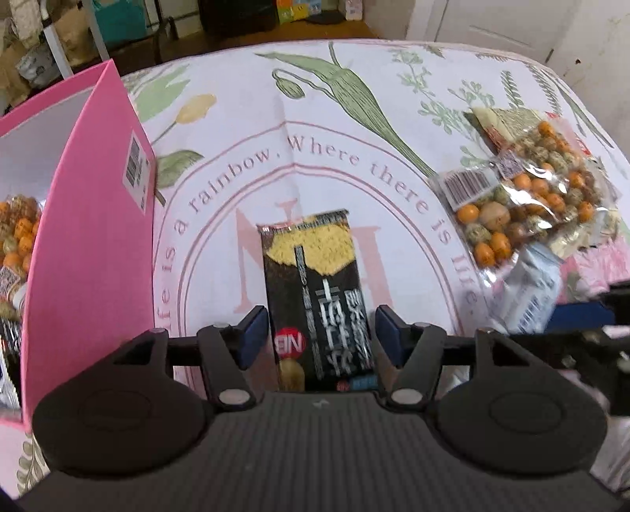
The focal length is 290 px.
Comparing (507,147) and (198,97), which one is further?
(198,97)

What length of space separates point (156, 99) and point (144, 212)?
0.164 metres

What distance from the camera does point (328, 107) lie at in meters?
0.246

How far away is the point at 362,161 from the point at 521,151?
0.420 ft

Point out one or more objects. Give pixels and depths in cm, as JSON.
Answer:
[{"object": "black cracker pack", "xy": [315, 292], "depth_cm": 14.9}, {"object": "pink box", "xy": [91, 244], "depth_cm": 10.2}, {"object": "flowered tablecloth", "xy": [323, 130], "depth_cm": 23.2}]

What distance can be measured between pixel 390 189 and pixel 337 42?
0.251 m

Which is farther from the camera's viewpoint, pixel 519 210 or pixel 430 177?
pixel 430 177

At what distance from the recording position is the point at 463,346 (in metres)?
0.087

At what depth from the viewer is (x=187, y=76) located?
0.272m

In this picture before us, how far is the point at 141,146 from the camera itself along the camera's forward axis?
0.175m

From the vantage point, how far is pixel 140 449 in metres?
0.039

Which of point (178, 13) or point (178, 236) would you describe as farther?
point (178, 13)

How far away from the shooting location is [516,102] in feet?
0.918

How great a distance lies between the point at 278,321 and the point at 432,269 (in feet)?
0.346

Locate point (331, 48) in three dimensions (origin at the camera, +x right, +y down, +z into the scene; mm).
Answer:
(15, -242, 307)

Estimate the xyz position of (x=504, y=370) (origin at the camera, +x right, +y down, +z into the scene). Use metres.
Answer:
(0.050, 0.034, 0.062)

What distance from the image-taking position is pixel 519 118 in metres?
0.211

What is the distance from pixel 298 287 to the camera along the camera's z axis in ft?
0.494
